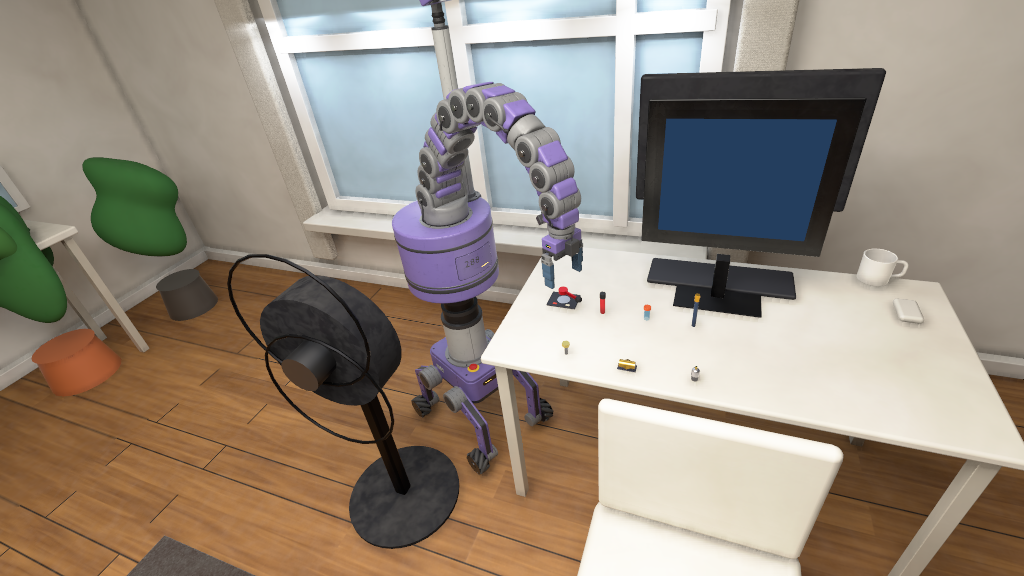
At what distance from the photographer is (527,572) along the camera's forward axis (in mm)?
1681

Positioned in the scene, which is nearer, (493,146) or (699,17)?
(699,17)

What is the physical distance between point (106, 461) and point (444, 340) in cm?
169.7

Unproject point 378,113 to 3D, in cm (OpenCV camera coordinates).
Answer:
(-69.2, -90.4, 254.4)

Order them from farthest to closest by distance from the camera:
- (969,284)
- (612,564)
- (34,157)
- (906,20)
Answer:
(34,157)
(969,284)
(906,20)
(612,564)

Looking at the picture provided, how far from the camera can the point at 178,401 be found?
2.555 m

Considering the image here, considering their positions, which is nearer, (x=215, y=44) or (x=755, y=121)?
(x=755, y=121)

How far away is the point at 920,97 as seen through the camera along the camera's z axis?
5.736 feet

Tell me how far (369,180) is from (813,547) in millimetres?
2636

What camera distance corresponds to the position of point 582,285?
5.700ft

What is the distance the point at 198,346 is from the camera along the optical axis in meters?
2.927

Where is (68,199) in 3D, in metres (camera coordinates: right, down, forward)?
(-2.712, -0.541, 3.003)

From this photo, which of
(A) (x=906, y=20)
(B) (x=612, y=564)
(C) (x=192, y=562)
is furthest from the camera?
(C) (x=192, y=562)

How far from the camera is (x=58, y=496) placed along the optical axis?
2.141 meters

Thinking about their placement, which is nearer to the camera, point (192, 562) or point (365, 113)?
point (192, 562)

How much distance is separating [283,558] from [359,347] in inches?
41.97

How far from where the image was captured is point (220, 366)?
9.033ft

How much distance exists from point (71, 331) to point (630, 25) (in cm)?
334.6

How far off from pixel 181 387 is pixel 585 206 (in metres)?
2.347

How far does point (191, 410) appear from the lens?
2.491m

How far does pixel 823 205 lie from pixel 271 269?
3.465 m

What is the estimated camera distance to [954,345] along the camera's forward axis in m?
1.329

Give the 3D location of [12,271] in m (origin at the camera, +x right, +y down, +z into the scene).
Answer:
(-2.315, -0.076, 2.276)
